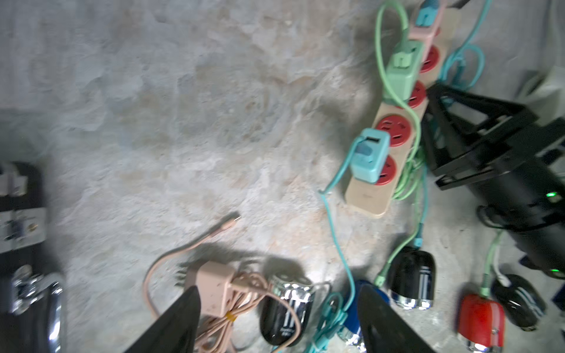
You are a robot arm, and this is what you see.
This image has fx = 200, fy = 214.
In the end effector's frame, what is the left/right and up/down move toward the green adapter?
130 mm right and 97 mm up.

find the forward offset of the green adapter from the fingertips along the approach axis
170 mm.

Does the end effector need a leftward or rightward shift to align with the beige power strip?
Right.

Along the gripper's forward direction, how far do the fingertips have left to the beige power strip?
130 mm.

